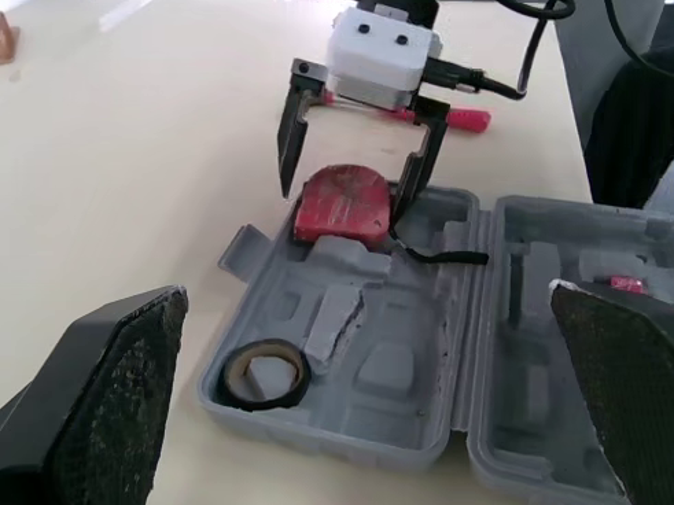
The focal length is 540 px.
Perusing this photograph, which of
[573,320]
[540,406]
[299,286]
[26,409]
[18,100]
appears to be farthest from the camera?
[18,100]

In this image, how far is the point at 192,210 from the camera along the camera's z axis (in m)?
0.383

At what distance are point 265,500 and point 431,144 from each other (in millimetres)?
216

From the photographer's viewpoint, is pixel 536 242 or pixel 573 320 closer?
pixel 573 320

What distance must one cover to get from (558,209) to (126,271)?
0.907 feet

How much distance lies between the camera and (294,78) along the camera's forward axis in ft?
1.024

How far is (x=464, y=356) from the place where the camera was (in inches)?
10.10

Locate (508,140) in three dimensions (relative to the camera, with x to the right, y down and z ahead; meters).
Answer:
(0.140, -0.091, 0.443)

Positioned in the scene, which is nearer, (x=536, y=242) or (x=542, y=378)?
(x=542, y=378)

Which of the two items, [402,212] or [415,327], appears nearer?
[415,327]

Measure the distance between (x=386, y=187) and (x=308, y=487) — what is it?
0.668 feet

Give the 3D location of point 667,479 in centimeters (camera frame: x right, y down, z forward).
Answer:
(4.3, 3.0, 7.1)

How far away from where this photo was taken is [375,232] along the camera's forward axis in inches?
13.15

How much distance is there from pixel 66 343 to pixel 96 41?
715 mm

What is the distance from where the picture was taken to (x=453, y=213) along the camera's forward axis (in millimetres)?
352

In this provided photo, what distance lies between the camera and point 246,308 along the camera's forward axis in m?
0.292

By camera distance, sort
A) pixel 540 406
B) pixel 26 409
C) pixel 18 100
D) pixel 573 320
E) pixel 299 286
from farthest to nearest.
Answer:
1. pixel 18 100
2. pixel 299 286
3. pixel 540 406
4. pixel 573 320
5. pixel 26 409

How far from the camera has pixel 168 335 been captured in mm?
91

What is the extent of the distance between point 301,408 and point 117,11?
2.380ft

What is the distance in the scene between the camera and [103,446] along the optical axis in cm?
6.5

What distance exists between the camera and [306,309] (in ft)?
0.974

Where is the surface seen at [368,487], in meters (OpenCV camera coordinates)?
(0.013, 0.099, 0.229)

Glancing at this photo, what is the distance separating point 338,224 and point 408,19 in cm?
12.5
